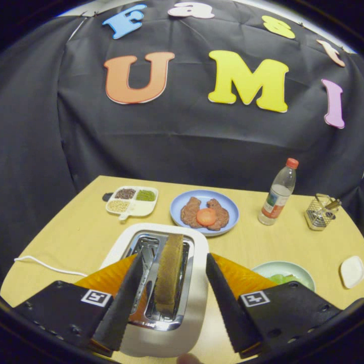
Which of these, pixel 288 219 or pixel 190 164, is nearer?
pixel 288 219

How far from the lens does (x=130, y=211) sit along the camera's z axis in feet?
1.502

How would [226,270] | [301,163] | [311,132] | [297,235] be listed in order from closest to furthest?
[226,270], [297,235], [311,132], [301,163]

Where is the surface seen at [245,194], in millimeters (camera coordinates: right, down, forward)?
(252, 57, 607)

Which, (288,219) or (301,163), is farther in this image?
(301,163)

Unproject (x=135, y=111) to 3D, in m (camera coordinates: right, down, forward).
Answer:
(-0.197, -0.349, 0.614)

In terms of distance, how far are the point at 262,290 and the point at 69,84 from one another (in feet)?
3.098

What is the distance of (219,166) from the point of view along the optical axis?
2.338ft

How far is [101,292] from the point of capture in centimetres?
6.0

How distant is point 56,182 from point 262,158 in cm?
98.8

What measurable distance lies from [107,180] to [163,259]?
0.632m

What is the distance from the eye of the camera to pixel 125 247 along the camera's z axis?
0.560 feet

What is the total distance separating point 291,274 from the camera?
24.7 cm

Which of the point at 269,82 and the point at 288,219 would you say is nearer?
the point at 288,219

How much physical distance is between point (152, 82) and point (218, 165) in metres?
0.511

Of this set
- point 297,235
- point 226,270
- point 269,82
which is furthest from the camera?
point 269,82

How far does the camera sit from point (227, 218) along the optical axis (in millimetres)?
446

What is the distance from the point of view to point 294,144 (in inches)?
24.17

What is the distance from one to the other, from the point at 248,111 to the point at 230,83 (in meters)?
0.158

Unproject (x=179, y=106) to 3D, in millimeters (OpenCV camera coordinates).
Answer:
(-10, -356, 607)

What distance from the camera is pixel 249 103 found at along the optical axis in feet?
1.873

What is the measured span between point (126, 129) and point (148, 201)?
390 millimetres

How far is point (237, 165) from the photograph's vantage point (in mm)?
703
